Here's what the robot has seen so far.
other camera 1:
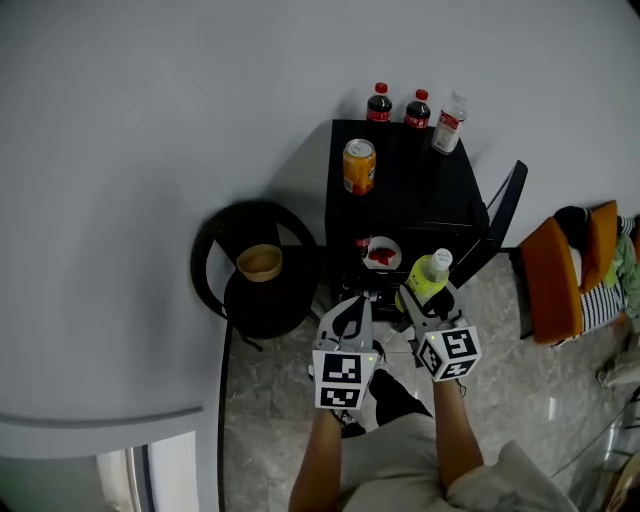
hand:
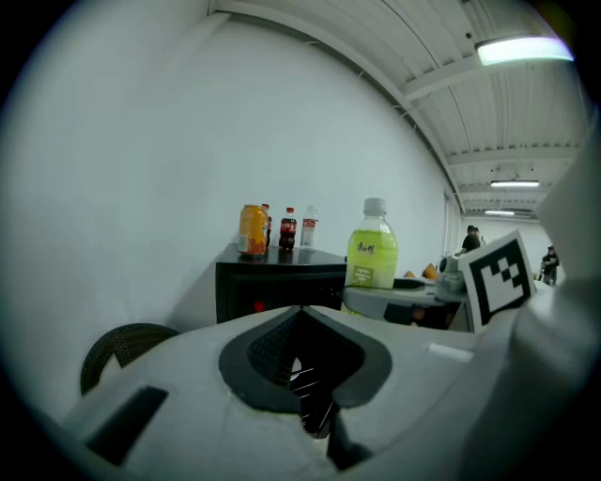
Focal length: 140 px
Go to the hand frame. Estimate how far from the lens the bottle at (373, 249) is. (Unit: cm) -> 14.6
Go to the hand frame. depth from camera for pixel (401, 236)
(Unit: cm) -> 121.8
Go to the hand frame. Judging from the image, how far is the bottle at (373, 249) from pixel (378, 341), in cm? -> 10.6
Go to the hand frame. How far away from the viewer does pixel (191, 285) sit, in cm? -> 50.9
